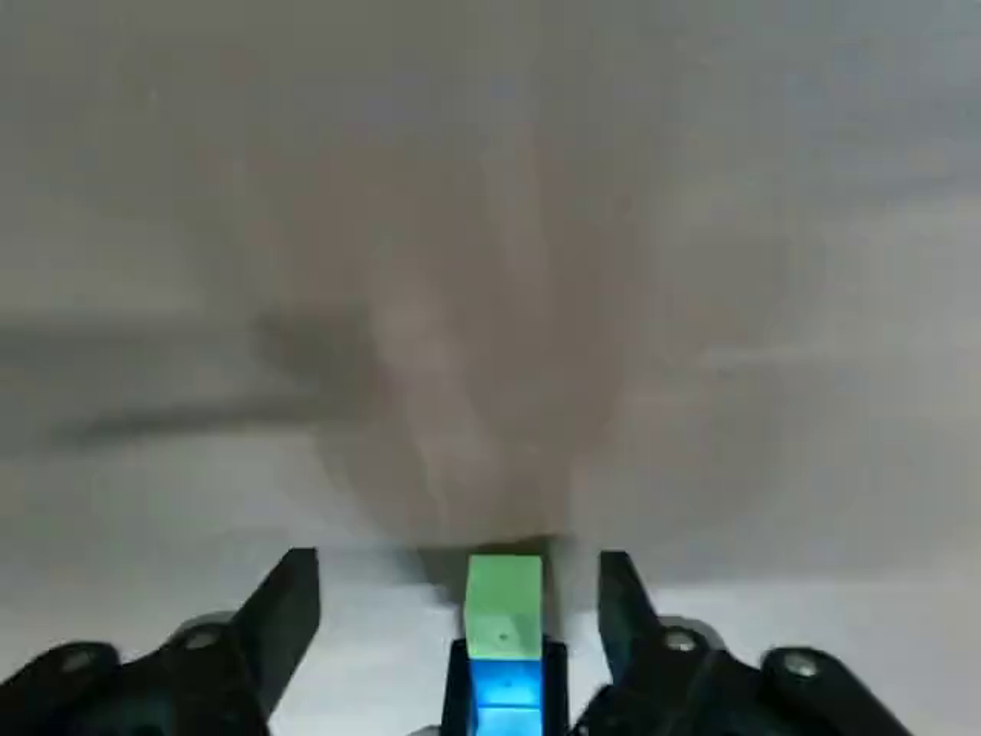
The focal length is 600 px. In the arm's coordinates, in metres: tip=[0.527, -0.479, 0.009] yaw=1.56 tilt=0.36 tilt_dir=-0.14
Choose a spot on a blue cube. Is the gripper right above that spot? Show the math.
Blue cube: pixel (506, 715)
Going straight down, the gripper lands at: (461, 569)
Offset right in the picture ≈ 0.012 m
Offset up in the picture ≈ -0.033 m
Picture right, in the arm's axes = (cos(yaw), sin(yaw)) = (cos(1.56), sin(1.56)) = (0.011, 1.000)
Picture up, in the arm's axes = (-sin(yaw), cos(yaw)) = (-1.000, 0.011)
Move = offset right · picture right + offset up · picture up = 0.012 · (0.011, 1.000) + (-0.033) · (-1.000, 0.011) = (0.033, 0.012) m
New position = tip + move = (0.527, -0.479) + (0.033, 0.012) = (0.560, -0.467) m
Distance to move = √(0.033² + 0.012²) = 0.035 m
Lined up (within 0.02 m)? 0.035 ≥ 0.02, so no
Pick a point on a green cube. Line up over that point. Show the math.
Green cube: pixel (503, 606)
Going straight down, the gripper lands at: (461, 569)
Offset right in the picture ≈ 0.011 m
Offset up in the picture ≈ 0.000 m
Picture right, in the arm's axes = (cos(yaw), sin(yaw)) = (cos(1.56), sin(1.56)) = (0.011, 1.000)
Picture up, in the arm's axes = (-sin(yaw), cos(yaw)) = (-1.000, 0.011)
Move = offset right · picture right + offset up · picture up = 0.011 · (0.011, 1.000) + 0.000 · (-1.000, 0.011) = (0.000, 0.011) m
New position = tip + move = (0.527, -0.479) + (0.000, 0.011) = (0.527, -0.468) m
Distance to move = √(0.000² + 0.011²) = 0.011 m
Lined up before moving (within 0.02 m)? 0.011 < 0.02, so yes
